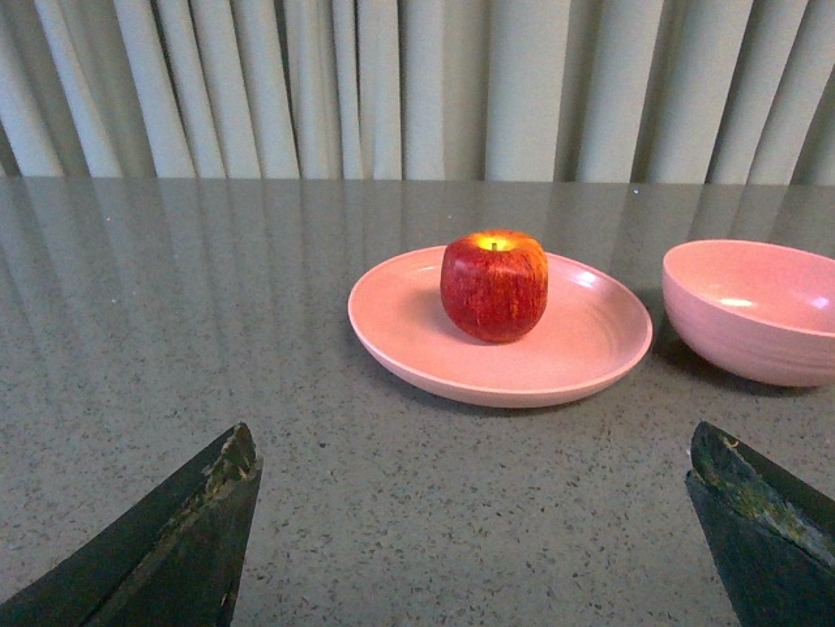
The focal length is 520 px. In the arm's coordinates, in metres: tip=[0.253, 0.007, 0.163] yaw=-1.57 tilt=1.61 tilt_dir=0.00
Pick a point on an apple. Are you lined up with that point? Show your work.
Apple: at (493, 271)
Spot straight below the gripper: below the image
Gap right in the image ≈ 0.039 m
Gap up in the image ≈ 0.207 m
Image right, in the arm's axes = (cos(yaw), sin(yaw)) = (cos(-1.57), sin(-1.57)) = (0.001, -1.000)
Image up, in the arm's axes = (-sin(yaw), cos(yaw)) = (1.000, 0.001)
Move = gap right × image right + gap up × image up = 0.039 × (0.001, -1.000) + 0.207 × (1.000, 0.001) = (0.207, -0.039) m
Target = tip + move = (0.253, 0.007) + (0.207, -0.039) = (0.460, -0.032) m
Distance to move = √(0.207² + (-0.039)²) = 0.211 m
Lined up (within 0.02 m)? 0.211 ≥ 0.02, so no
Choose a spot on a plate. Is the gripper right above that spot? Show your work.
Plate: at (592, 333)
Spot straight below the gripper: below the image
Gap right in the image ≈ 0.114 m
Gap up in the image ≈ 0.228 m
Image right, in the arm's axes = (cos(yaw), sin(yaw)) = (cos(-1.57), sin(-1.57)) = (0.001, -1.000)
Image up, in the arm's axes = (-sin(yaw), cos(yaw)) = (1.000, 0.001)
Move = gap right × image right + gap up × image up = 0.114 × (0.001, -1.000) + 0.228 × (1.000, 0.001) = (0.228, -0.114) m
Target = tip + move = (0.253, 0.007) + (0.228, -0.114) = (0.481, -0.107) m
Distance to move = √(0.228² + (-0.114)²) = 0.255 m
Lined up (within 0.02 m)? 0.255 ≥ 0.02, so no
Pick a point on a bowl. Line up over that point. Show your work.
Bowl: at (754, 303)
Spot straight below the gripper: below the image
Gap right in the image ≈ 0.241 m
Gap up in the image ≈ 0.260 m
Image right, in the arm's axes = (cos(yaw), sin(yaw)) = (cos(-1.57), sin(-1.57)) = (0.001, -1.000)
Image up, in the arm's axes = (-sin(yaw), cos(yaw)) = (1.000, 0.001)
Move = gap right × image right + gap up × image up = 0.241 × (0.001, -1.000) + 0.260 × (1.000, 0.001) = (0.260, -0.241) m
Target = tip + move = (0.253, 0.007) + (0.260, -0.241) = (0.513, -0.234) m
Distance to move = √(0.260² + (-0.241)²) = 0.355 m
Already lined up (within 0.02 m)? 0.355 ≥ 0.02, so no
